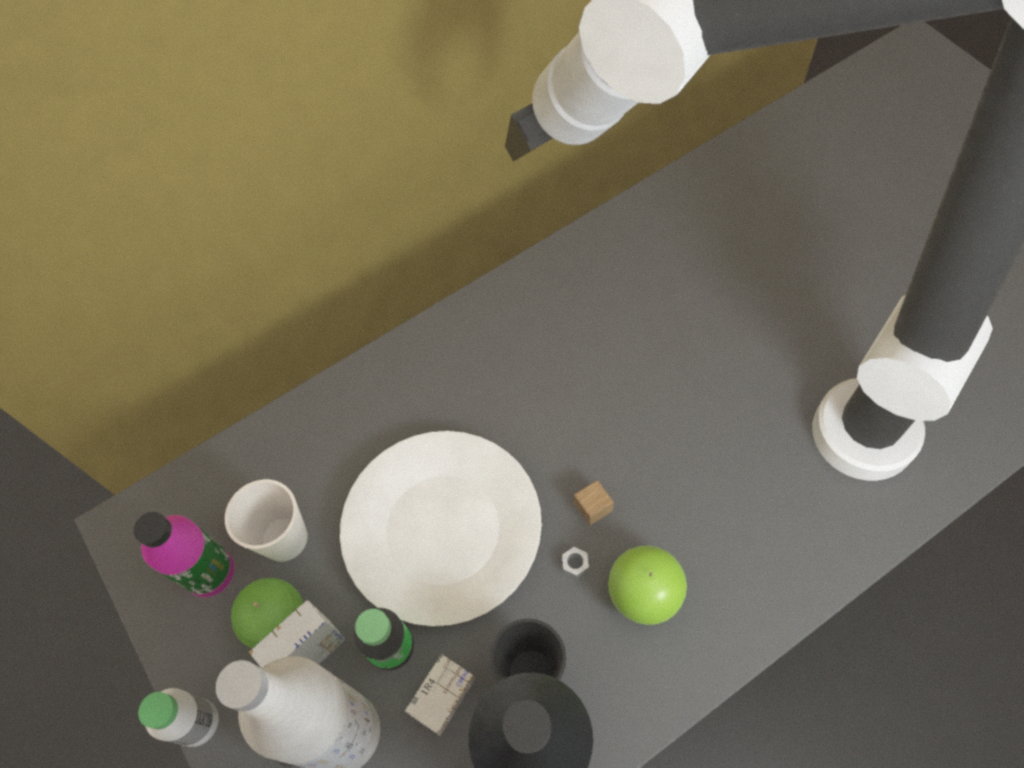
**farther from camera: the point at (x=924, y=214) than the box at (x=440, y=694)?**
yes

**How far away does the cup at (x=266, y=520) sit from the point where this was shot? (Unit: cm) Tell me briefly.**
Roughly 93 cm from the viewpoint.

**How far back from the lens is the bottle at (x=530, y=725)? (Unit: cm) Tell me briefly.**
Approximately 54 cm.

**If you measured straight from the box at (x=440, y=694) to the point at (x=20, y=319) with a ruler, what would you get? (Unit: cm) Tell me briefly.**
Around 58 cm.

